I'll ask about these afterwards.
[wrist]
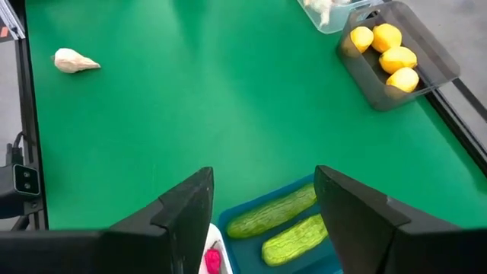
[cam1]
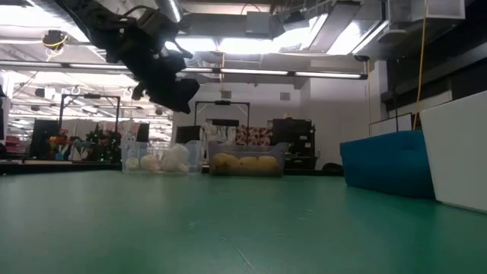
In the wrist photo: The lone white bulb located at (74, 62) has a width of 38 millimeters.
